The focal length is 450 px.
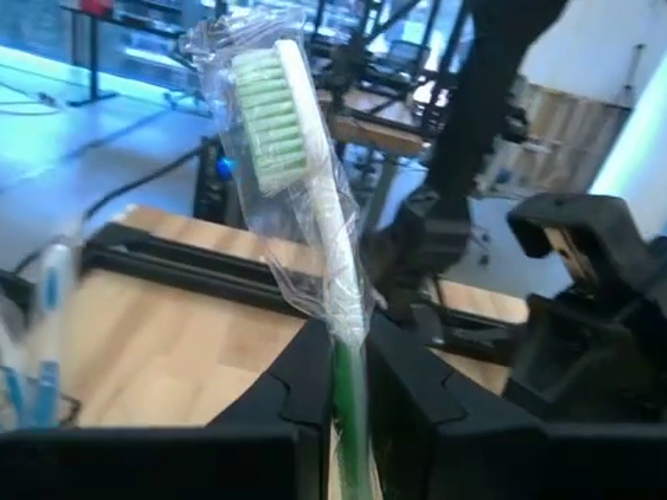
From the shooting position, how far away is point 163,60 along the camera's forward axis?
407.9 cm

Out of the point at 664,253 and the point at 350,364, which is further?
the point at 664,253

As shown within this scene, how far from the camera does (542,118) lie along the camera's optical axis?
4682 millimetres

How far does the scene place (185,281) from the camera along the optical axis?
1.744 ft

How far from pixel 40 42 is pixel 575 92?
5149mm

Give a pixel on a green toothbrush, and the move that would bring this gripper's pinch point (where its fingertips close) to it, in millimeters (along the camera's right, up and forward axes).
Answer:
(305,181), offset (-10, 35, -10)

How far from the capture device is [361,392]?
0.089 metres

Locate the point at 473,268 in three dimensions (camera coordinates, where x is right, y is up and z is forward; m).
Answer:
(0.868, -0.118, 2.866)

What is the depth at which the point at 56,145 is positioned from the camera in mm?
2912

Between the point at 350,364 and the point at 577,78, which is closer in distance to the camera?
the point at 350,364

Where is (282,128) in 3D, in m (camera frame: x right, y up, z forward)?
(-0.012, 0.027, 0.101)

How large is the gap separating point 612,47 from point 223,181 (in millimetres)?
4020

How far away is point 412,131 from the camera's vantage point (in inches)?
70.38

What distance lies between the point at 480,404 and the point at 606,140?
5.489 meters

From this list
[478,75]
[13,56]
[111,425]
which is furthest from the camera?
[13,56]

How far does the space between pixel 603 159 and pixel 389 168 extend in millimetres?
3998

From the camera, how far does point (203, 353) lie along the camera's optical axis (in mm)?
446

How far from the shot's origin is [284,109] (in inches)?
4.03
